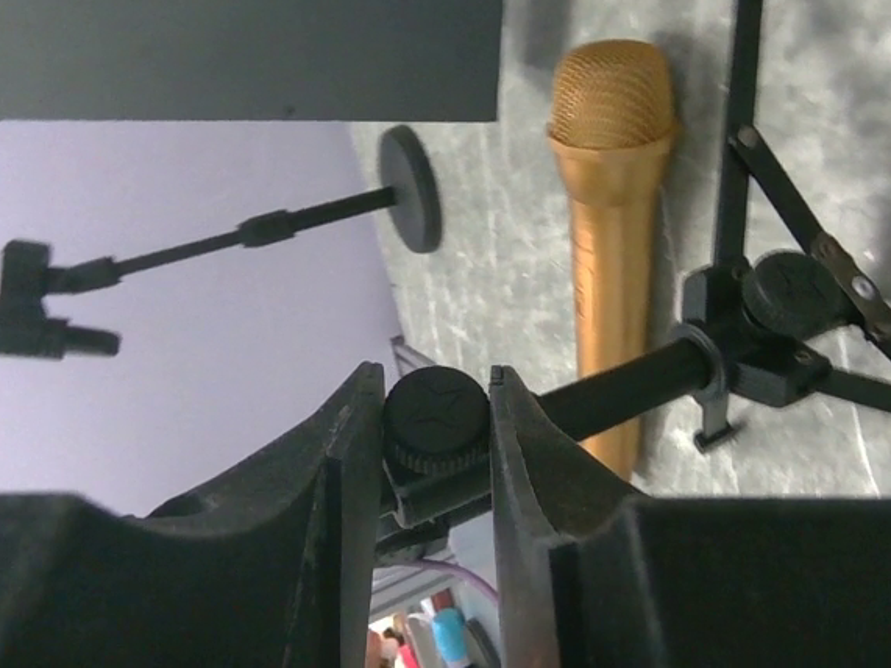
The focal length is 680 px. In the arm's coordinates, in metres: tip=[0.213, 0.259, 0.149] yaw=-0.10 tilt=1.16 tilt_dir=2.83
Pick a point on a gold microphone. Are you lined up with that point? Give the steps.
Gold microphone: pixel (612, 130)
Spot straight below the gripper: (739, 280)
Offset right in the picture ≈ -0.086 m
Offset up in the picture ≈ 0.001 m
Picture right, in the arm's axes = (cos(yaw), sin(yaw)) = (cos(-0.10), sin(-0.10)) = (0.995, -0.100)
Picture up, in the arm's axes = (-sin(yaw), cos(yaw)) = (0.100, 0.995)
Move = offset right * picture right + offset up * picture up = -0.086 * (0.995, -0.100) + 0.001 * (0.100, 0.995) = (-0.085, 0.010) m
Target = tip + move = (0.213, 0.259) + (-0.085, 0.010) = (0.128, 0.269) m
Length of the move = sqrt((-0.085)^2 + 0.010^2) = 0.086 m
Lined up (within 0.02 m)? 0.086 >= 0.02, so no
